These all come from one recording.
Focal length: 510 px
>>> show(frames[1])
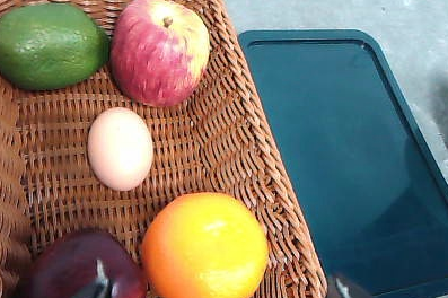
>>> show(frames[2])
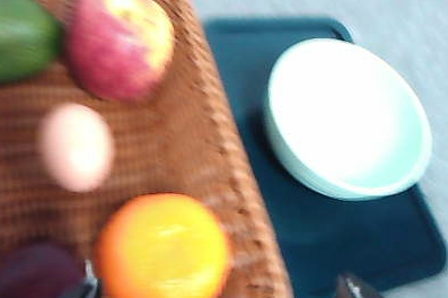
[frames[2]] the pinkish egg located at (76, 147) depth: 32.1 centimetres
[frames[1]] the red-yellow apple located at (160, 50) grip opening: 6.9 centimetres
